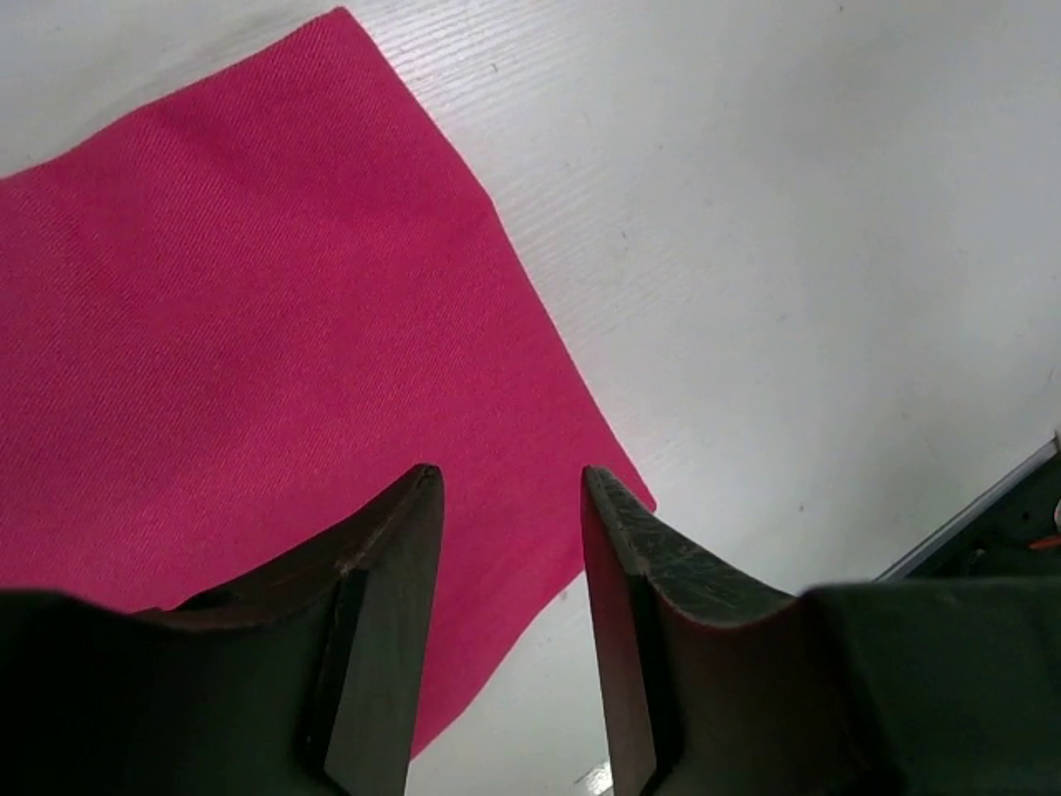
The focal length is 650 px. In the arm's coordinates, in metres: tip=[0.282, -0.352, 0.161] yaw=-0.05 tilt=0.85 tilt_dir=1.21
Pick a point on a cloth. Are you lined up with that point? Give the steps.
Cloth: at (271, 305)
Spot straight below the gripper: (418, 419)
Gap right in the picture ≈ -0.056 m
Gap up in the picture ≈ 0.047 m
Picture right, in the arm's axes = (cos(yaw), sin(yaw)) = (cos(-0.05), sin(-0.05)) = (0.999, -0.050)
Picture up, in the arm's axes = (-sin(yaw), cos(yaw)) = (0.050, 0.999)
Move = gap right · picture right + gap up · picture up = -0.056 · (0.999, -0.050) + 0.047 · (0.050, 0.999) = (-0.054, 0.050) m
Goal = tip + move = (0.282, -0.352) + (-0.054, 0.050) = (0.228, -0.302) m
Distance to move = √((-0.054)² + 0.050²) = 0.074 m
Lined up (within 0.02 m)? 0.074 ≥ 0.02, so no
